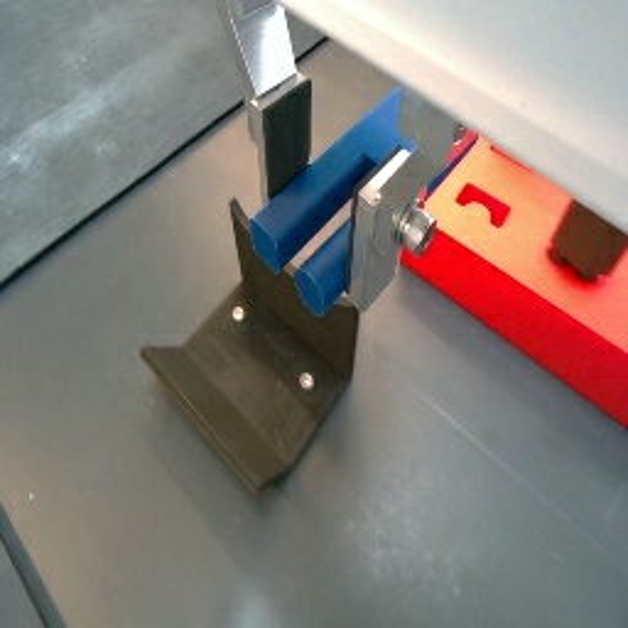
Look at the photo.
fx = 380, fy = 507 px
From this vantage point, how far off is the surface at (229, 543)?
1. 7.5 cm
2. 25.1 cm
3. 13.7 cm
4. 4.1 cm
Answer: 2. 25.1 cm
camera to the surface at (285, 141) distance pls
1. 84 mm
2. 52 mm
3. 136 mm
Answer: 3. 136 mm
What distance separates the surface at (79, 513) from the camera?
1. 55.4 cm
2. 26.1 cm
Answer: 2. 26.1 cm
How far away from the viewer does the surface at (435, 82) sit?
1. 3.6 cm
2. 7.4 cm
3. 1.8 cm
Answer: 2. 7.4 cm
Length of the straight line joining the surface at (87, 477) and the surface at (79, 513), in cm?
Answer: 1.9 cm
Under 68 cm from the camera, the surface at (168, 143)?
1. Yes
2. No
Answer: 1. Yes
